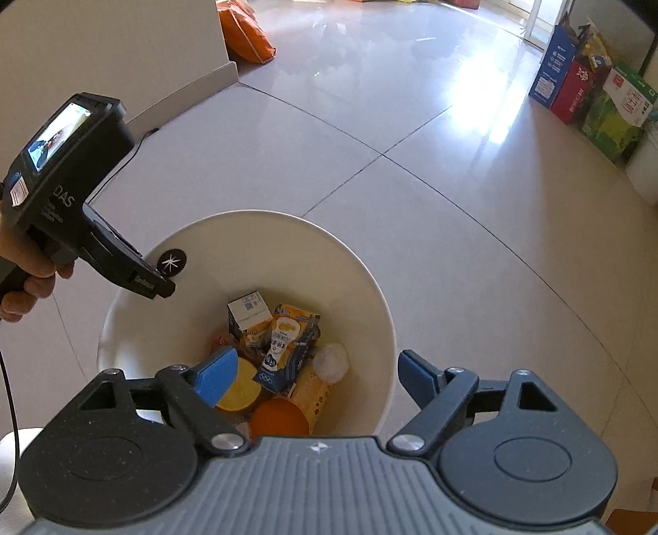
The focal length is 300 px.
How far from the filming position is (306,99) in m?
0.692

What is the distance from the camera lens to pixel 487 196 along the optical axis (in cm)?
56.9

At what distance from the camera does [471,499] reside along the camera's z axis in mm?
36

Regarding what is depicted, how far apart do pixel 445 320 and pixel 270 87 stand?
73.5 cm

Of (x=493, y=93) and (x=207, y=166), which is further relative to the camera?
(x=493, y=93)

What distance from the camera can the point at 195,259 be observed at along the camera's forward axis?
0.255m

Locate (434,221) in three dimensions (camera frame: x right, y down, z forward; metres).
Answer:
(0.231, -0.110, 0.542)

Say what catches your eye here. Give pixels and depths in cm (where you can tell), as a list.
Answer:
- white bin (370, 288)
- crumpled white tissue (331, 362)
- orange bag (246, 29): 65.1 cm

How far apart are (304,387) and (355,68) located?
35.20 inches

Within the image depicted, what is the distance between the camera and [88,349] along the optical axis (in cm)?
44.6

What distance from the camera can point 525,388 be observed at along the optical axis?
7.3cm

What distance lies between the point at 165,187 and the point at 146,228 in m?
0.107

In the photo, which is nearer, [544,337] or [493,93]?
[544,337]

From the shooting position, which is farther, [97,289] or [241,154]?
[241,154]

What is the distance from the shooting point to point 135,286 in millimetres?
192

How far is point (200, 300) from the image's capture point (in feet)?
0.978

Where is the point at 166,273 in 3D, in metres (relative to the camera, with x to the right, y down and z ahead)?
(-0.127, -0.005, 0.243)

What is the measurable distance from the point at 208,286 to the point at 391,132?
0.573 metres
